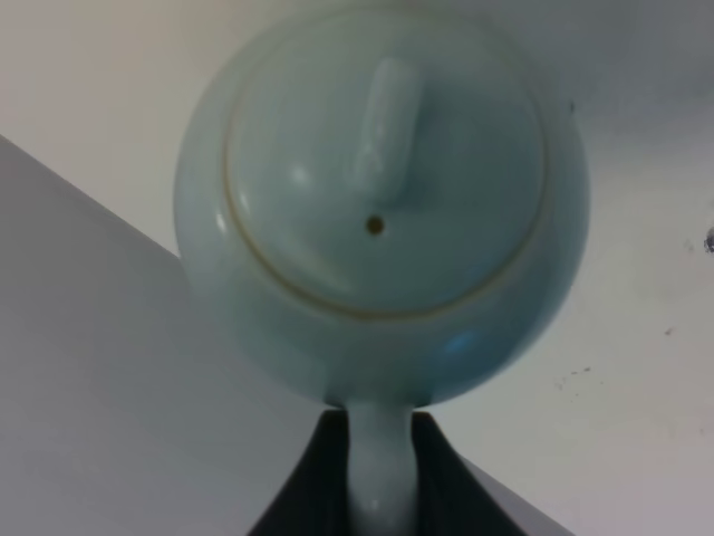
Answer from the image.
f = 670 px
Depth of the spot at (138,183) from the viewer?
About 31 centimeters
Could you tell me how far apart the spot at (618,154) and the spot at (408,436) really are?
About 14 centimeters
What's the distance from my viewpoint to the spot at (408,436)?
About 11 centimeters
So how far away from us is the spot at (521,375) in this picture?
About 31 centimeters
